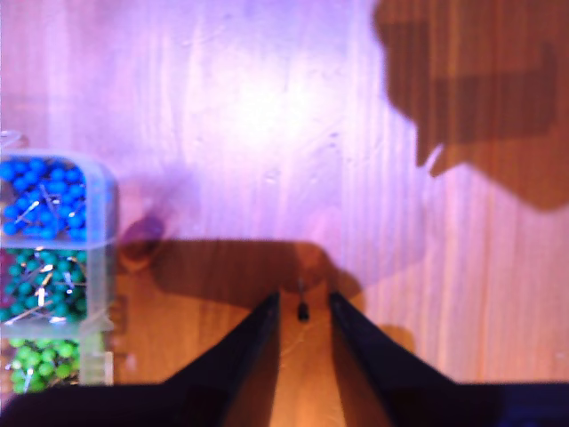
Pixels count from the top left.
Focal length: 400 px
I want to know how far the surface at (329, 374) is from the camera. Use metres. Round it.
That's 0.14 metres.
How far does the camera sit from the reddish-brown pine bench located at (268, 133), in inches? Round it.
About 5 inches from the camera.
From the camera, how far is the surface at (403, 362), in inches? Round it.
Roughly 3 inches.
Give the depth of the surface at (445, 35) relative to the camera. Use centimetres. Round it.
It's 13 centimetres away.
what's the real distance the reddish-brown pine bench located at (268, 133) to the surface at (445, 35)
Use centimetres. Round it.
My estimate is 7 centimetres.
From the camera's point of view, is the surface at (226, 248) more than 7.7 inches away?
nope
